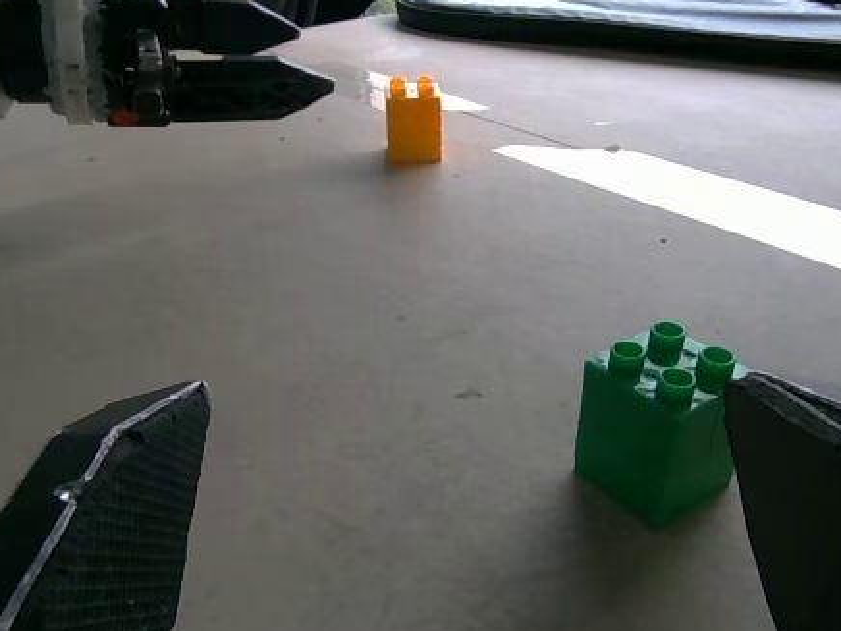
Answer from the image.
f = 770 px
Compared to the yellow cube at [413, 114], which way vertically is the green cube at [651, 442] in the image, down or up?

down

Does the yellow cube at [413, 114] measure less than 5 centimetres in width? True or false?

true

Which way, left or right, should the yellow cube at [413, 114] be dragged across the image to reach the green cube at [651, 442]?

right

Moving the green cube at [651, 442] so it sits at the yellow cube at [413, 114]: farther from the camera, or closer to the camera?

farther

